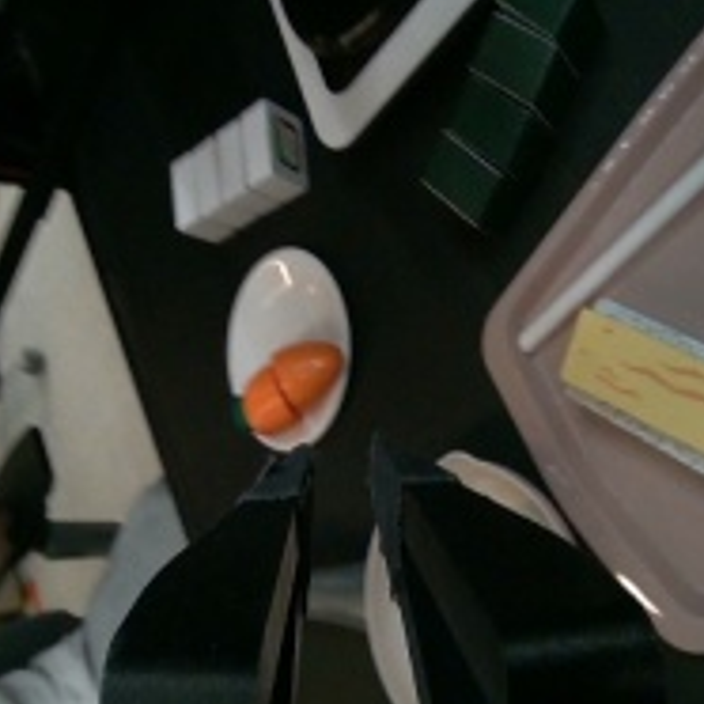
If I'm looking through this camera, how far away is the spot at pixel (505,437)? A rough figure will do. 31 centimeters
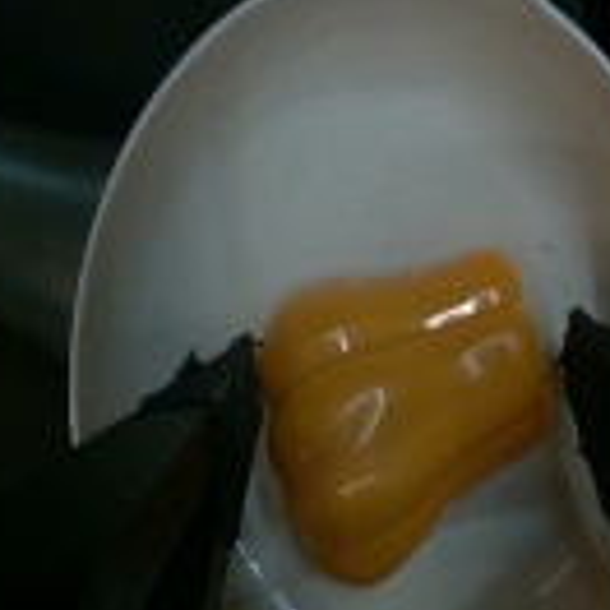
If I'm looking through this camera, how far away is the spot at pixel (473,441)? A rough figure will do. 14 centimeters
